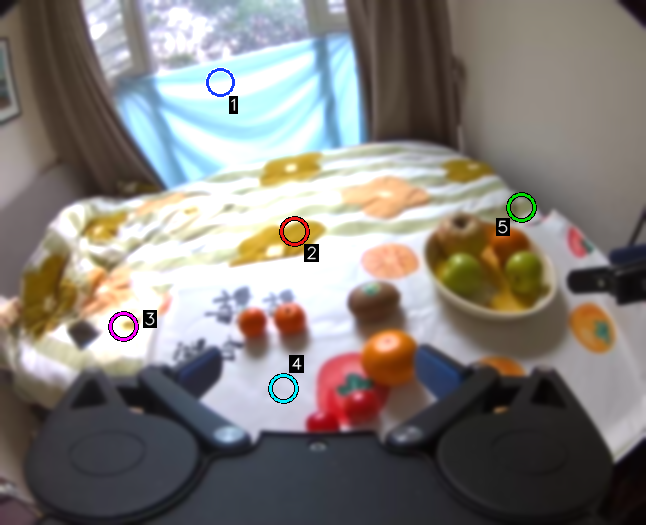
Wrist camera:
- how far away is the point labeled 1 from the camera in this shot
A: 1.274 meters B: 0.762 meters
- A
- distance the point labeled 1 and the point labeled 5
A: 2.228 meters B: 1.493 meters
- B
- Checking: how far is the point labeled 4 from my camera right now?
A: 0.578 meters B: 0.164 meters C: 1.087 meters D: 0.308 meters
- D
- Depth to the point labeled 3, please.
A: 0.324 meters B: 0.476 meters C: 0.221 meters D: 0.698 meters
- D
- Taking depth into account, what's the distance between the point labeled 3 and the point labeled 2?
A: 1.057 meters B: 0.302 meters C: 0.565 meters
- C
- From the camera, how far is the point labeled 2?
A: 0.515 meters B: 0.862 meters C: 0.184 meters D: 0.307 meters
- B
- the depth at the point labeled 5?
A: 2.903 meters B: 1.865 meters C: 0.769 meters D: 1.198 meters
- C
